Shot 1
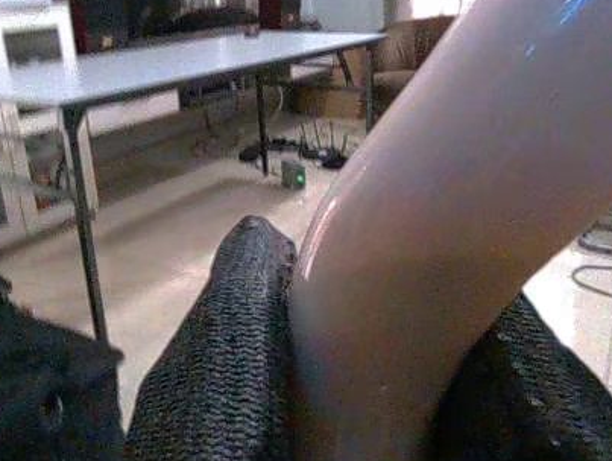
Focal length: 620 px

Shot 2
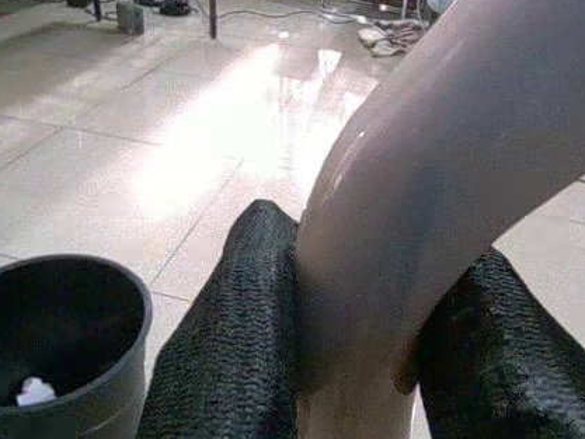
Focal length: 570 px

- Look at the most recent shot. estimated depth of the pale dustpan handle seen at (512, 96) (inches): 2.3
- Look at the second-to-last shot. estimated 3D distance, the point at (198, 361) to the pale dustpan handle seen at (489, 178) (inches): 1.3
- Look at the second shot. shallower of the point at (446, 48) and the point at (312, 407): point at (446, 48)
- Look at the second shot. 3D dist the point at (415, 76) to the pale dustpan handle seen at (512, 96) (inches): 0.4
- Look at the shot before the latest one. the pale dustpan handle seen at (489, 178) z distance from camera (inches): 2.4
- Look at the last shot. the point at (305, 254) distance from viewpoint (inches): 2.9
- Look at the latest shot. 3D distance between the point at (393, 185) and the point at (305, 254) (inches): 0.7
